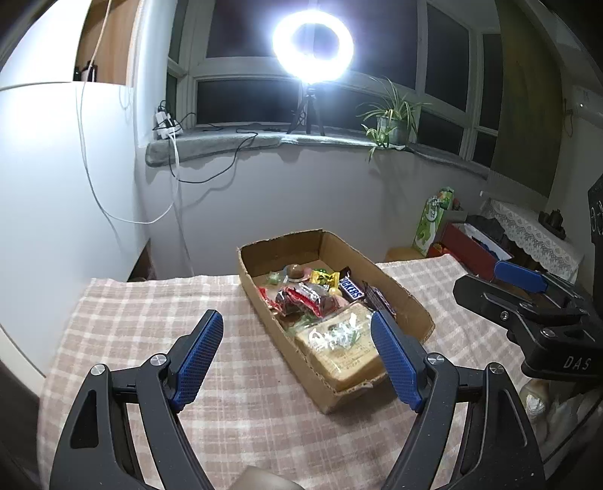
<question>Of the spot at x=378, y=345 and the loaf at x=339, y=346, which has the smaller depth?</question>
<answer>spot at x=378, y=345</answer>
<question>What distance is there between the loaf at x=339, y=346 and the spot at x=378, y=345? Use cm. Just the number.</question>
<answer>15.2</answer>
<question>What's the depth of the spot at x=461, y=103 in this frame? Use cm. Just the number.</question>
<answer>136.5</answer>
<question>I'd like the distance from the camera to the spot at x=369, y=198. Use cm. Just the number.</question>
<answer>83.5</answer>
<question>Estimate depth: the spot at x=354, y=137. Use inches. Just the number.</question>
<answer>32.2</answer>
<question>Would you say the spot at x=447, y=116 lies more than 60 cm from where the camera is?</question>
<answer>yes</answer>
